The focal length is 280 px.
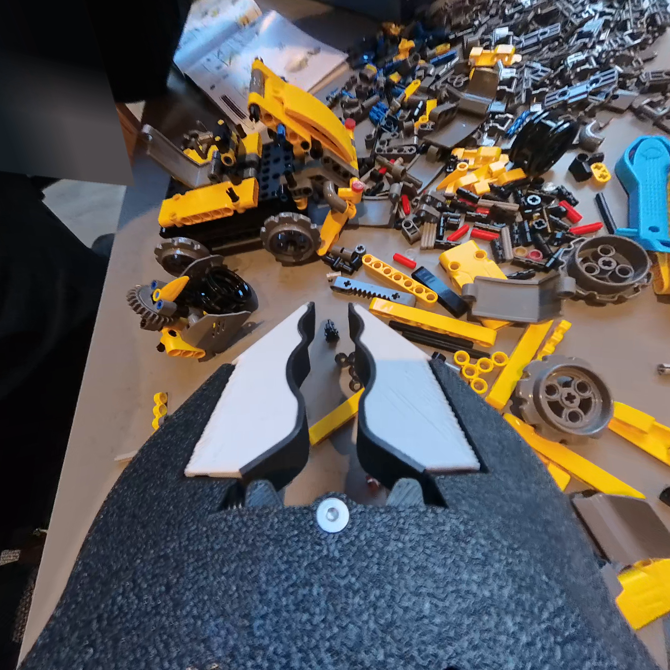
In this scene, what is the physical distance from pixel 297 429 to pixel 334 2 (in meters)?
0.486

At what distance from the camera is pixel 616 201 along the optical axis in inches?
6.57

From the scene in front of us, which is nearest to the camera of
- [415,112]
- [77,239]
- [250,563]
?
[250,563]

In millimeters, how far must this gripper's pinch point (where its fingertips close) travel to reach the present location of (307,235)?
58

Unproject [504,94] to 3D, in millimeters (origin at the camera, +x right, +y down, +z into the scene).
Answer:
(123, -175, 205)

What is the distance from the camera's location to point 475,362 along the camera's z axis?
0.153m

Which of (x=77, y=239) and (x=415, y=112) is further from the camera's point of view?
(x=77, y=239)

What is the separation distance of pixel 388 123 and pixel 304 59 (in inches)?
6.02

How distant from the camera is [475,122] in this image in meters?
0.203

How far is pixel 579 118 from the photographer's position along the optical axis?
191mm

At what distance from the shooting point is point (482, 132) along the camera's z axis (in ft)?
0.676

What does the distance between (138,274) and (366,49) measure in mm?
306

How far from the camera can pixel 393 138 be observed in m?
0.220

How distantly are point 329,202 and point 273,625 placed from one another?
0.191m

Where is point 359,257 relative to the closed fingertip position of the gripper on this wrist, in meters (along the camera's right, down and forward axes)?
(0.017, -0.038, 0.035)

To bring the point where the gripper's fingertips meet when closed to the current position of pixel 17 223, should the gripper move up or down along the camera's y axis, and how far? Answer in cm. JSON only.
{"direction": "up", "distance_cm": 8.7}

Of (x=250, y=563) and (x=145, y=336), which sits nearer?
(x=250, y=563)

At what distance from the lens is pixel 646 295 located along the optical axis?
145 mm

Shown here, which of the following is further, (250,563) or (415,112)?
(415,112)

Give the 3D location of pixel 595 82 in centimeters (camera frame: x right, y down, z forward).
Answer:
(17.3, -16.8, 18.6)

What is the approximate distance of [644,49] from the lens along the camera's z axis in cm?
20.1

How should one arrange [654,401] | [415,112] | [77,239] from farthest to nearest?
[77,239], [415,112], [654,401]

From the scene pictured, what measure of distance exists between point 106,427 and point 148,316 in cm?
9.5

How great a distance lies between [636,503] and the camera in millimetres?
106

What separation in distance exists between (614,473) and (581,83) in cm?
24.7

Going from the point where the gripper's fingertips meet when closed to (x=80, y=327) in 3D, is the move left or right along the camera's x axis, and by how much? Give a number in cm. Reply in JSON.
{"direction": "left", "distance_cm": 25.0}

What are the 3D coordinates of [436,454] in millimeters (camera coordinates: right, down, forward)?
(24, 28, 67)
